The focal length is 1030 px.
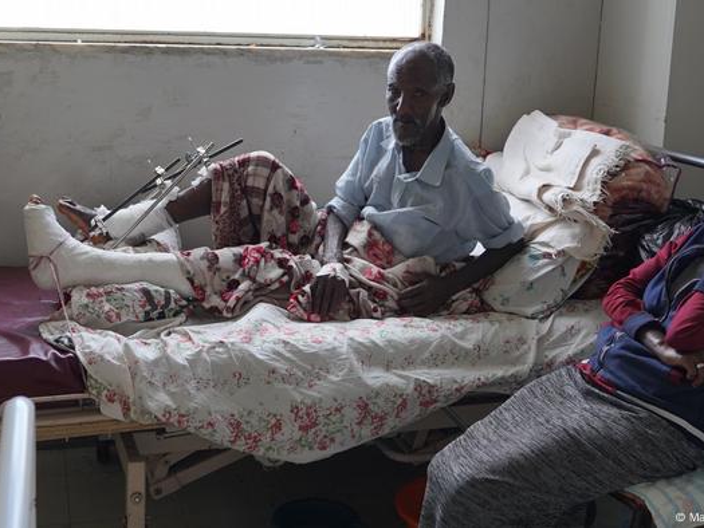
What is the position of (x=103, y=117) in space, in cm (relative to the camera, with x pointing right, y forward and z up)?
(-75, 312, 44)

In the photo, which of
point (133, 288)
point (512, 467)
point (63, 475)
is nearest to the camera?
point (512, 467)

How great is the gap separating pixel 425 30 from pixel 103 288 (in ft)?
5.10

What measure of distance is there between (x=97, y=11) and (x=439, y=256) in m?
1.31

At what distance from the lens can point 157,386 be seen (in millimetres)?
2273

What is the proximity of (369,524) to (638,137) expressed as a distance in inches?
57.9

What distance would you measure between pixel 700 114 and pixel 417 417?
1.38m

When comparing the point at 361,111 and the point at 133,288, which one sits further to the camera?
the point at 361,111

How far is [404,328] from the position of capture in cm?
253

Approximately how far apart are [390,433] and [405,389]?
155 mm

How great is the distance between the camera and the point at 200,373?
230cm

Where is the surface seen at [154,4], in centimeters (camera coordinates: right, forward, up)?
(-61, 320, 80)

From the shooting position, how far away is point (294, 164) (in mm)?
3339

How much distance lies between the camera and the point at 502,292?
2717 millimetres

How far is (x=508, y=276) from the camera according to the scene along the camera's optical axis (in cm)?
273

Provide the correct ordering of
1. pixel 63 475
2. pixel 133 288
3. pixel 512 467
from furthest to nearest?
pixel 63 475
pixel 133 288
pixel 512 467

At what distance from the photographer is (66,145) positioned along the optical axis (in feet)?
10.2

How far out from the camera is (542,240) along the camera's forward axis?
2.76 metres

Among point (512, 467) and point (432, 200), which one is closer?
point (512, 467)

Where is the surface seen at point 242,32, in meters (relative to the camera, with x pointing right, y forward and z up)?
(-0.35, 3.28, 0.74)

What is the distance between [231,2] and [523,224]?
3.94 feet

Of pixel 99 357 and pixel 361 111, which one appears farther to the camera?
pixel 361 111

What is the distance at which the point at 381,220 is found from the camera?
9.27 ft
